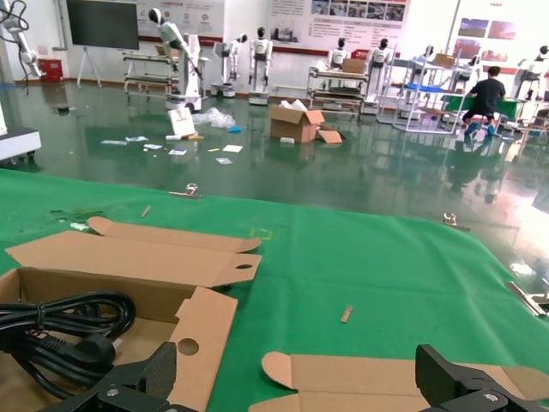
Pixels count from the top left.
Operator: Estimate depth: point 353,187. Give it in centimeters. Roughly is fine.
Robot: I'd estimate 313 cm.
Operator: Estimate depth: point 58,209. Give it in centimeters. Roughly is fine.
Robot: I'd estimate 64 cm.
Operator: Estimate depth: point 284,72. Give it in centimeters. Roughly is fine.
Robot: I'd estimate 584 cm.
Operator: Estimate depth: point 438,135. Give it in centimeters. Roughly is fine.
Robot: I'd estimate 520 cm.
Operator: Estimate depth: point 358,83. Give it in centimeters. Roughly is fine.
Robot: I'd estimate 553 cm.
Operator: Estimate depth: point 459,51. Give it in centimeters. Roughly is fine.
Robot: I'd estimate 501 cm.
